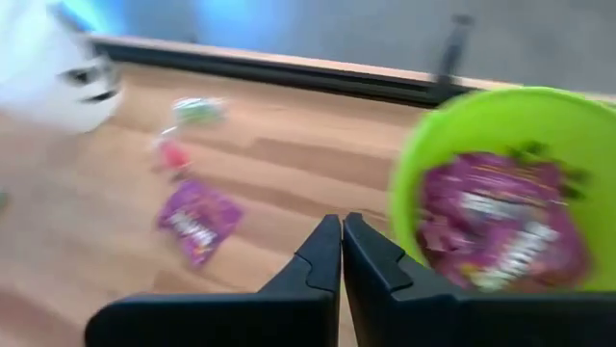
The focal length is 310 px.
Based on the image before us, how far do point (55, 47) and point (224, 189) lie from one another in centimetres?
23.6

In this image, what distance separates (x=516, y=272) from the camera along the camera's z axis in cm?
19.3

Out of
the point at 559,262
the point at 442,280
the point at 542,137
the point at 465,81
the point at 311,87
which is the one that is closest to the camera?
the point at 442,280

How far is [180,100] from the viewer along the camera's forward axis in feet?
1.320

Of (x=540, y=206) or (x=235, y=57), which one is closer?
(x=540, y=206)

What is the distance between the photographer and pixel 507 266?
0.193 meters

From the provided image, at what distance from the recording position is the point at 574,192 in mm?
216

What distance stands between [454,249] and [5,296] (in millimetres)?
486

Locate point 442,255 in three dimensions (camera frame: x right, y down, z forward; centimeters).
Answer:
(8.5, 5.4, 20.6)

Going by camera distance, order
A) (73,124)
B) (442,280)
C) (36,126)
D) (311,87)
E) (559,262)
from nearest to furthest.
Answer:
(442,280) → (559,262) → (311,87) → (73,124) → (36,126)

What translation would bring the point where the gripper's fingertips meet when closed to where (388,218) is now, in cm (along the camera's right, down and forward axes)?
(6.0, 2.4, 18.7)

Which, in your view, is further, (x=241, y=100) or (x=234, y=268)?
(x=241, y=100)

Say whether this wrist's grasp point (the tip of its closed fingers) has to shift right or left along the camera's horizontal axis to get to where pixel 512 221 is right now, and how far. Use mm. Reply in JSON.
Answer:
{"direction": "right", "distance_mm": 118}

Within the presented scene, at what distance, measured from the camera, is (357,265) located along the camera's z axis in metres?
0.079

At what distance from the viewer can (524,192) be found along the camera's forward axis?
211 millimetres

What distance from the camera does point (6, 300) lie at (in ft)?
1.175

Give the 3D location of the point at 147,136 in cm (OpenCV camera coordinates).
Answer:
(-21.1, -4.7, 39.5)

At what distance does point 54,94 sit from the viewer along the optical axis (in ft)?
1.151

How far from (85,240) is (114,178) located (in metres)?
0.078

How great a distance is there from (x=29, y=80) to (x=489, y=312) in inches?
17.46

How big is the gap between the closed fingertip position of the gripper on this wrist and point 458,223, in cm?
13.0

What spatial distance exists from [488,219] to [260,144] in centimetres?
24.0

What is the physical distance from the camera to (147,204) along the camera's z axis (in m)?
0.361

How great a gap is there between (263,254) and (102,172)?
9.71 inches

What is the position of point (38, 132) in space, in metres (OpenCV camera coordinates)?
(-0.395, -0.059, 0.442)

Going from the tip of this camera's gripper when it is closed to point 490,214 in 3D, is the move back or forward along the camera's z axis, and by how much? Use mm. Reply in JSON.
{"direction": "forward", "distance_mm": 93}

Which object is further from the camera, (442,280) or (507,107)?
(507,107)
